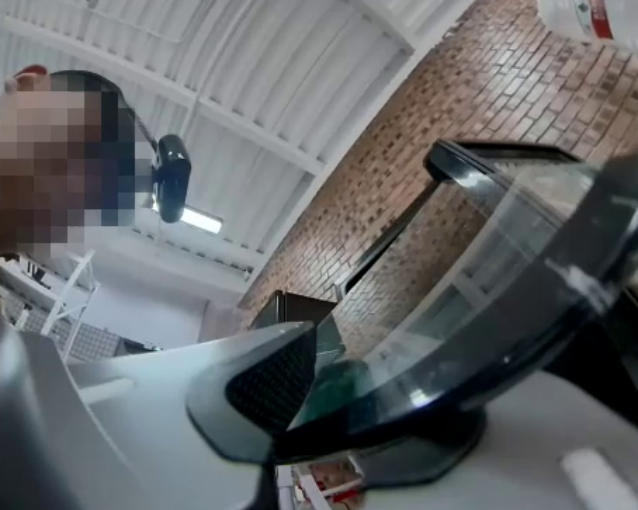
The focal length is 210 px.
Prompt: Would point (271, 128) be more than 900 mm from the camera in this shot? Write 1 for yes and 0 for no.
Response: 1

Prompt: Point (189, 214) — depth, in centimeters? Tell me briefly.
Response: In this image, the depth of point (189, 214) is roughly 194 cm.

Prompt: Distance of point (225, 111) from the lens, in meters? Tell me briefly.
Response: Point (225, 111) appears at a camera distance of 1.60 m.

